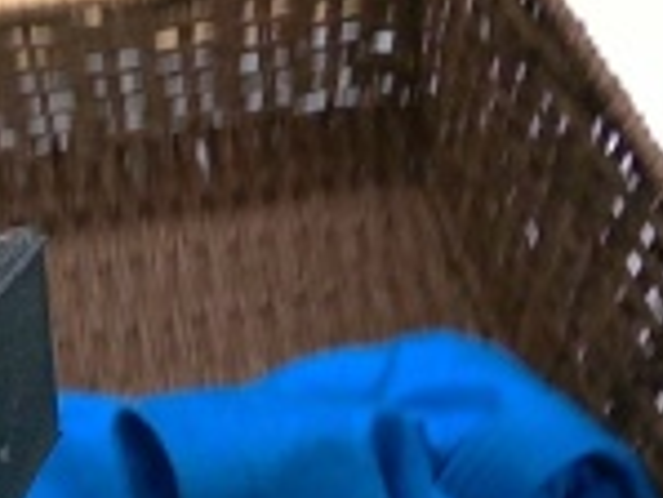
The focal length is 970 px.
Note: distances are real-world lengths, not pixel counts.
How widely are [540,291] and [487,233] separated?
0.039 m

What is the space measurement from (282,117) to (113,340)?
0.104m

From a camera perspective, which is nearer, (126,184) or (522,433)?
(522,433)

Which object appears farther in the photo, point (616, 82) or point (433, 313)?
point (433, 313)

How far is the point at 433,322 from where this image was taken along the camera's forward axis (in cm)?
29.6

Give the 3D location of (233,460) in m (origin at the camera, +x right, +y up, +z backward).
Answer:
(-0.015, -0.034, -0.154)

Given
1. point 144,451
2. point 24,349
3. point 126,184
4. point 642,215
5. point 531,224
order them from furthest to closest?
point 126,184
point 531,224
point 642,215
point 144,451
point 24,349

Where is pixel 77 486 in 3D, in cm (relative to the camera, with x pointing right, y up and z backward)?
(-4.9, -4.6, -18.8)

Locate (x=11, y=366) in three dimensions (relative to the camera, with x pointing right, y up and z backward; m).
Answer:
(-0.029, -0.011, -0.089)

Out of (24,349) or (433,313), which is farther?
(433,313)

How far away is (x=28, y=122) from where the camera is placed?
1.064 feet

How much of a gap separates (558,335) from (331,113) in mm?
138

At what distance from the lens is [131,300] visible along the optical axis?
0.302 m

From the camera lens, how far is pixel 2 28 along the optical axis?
0.298 meters

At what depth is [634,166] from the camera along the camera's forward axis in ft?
0.647

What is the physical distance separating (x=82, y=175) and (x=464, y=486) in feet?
0.618

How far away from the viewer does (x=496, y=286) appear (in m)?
0.285

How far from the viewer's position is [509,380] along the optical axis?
20.6 centimetres

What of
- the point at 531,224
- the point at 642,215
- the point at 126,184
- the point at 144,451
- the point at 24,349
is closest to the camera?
the point at 24,349

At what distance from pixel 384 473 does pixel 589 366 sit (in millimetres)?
75

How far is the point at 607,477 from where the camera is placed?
0.204 m

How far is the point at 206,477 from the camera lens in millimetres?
152
